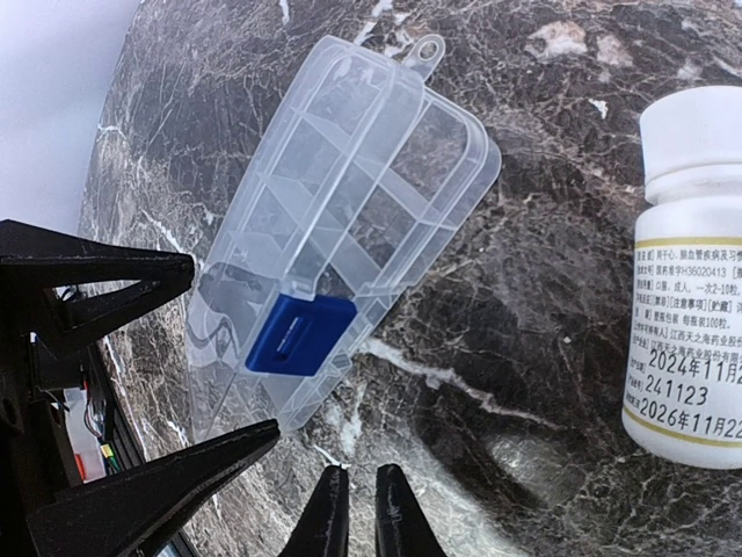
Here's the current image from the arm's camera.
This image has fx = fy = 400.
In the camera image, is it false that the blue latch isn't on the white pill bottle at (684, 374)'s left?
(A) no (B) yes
B
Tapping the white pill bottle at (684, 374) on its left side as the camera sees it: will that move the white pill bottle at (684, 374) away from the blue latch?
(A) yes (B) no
A
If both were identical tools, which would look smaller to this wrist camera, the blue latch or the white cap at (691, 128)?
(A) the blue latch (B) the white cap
A
